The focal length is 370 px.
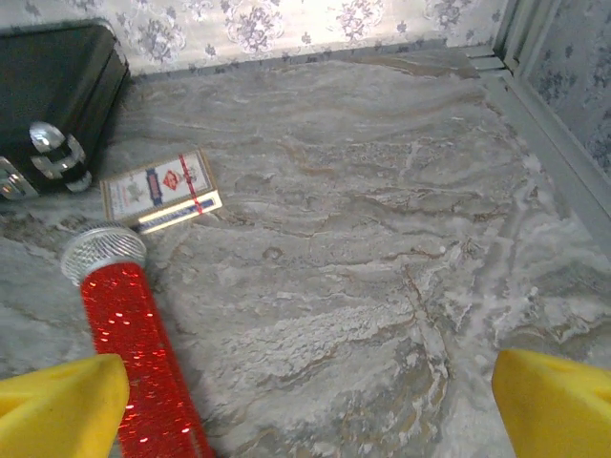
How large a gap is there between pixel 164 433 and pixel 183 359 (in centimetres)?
5.8

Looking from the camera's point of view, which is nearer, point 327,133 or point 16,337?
point 16,337

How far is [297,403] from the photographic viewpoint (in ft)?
0.702

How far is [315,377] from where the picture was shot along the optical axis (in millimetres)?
222

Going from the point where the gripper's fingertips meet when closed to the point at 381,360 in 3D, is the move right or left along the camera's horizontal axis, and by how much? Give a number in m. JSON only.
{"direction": "right", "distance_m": 0.044}

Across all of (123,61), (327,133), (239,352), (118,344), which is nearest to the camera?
(118,344)

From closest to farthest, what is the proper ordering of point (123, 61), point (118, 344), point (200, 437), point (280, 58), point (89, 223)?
point (200, 437)
point (118, 344)
point (89, 223)
point (123, 61)
point (280, 58)

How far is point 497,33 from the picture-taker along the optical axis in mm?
464

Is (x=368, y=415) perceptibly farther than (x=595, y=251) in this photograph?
No

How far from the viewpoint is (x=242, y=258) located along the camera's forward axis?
277 millimetres

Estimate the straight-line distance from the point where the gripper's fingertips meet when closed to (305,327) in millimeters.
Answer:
151

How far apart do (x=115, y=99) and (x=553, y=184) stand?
42.2cm

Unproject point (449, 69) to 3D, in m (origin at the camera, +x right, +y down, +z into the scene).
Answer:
(0.159, -0.179, 0.413)

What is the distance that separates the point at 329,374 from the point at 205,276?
11.2 centimetres

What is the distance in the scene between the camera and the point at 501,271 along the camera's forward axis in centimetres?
25.6

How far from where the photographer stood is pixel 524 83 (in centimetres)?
46.6

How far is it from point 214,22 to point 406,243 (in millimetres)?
337

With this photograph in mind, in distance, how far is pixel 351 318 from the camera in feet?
0.797

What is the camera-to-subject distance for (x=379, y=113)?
14.65 inches

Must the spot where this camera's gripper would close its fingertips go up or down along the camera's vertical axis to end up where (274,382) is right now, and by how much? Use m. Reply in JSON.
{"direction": "down", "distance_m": 0.056}

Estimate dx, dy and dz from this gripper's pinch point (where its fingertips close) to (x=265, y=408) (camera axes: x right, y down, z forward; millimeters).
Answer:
(-25, 68, 120)

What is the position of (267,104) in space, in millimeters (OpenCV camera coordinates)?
(-41, -132, 394)

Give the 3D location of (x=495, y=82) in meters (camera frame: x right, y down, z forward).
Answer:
(0.211, -0.165, 0.415)

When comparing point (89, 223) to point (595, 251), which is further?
point (89, 223)

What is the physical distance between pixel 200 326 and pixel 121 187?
0.142m

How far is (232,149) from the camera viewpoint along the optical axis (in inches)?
13.90

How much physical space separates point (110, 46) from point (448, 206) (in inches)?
14.85
